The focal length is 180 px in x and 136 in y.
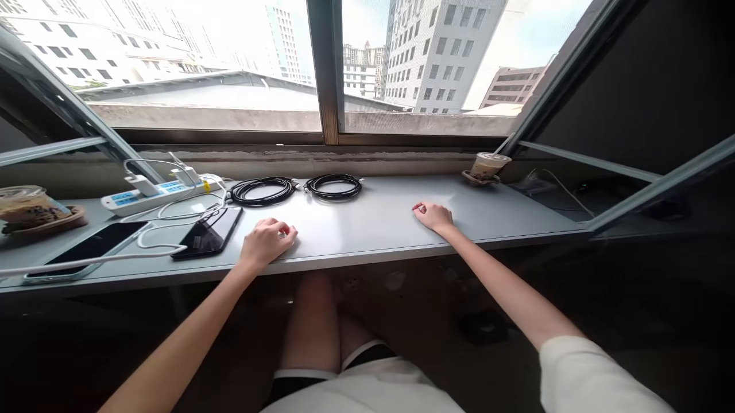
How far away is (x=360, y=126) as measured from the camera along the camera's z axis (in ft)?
6.062

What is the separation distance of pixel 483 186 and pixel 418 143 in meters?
0.303

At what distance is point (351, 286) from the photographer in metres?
0.978

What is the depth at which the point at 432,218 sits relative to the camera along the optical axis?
39.8 cm

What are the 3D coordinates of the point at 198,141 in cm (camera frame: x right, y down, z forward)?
(-58.5, -30.5, 62.7)

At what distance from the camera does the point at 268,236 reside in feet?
1.015

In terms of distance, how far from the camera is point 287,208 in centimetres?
49.9

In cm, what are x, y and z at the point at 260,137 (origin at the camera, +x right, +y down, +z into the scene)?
(-37.9, -33.0, 64.4)

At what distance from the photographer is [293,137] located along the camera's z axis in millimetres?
659

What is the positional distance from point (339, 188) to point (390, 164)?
22.0cm

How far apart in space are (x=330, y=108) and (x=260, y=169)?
1.089 feet

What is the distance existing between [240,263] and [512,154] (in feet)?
2.970

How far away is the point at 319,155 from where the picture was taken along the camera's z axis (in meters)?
0.597

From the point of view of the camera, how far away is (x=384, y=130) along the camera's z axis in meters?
1.891

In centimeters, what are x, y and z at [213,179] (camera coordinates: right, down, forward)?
(-42.3, -10.1, 49.6)

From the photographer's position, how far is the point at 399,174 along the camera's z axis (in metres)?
0.650

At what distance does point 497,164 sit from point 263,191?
2.350ft
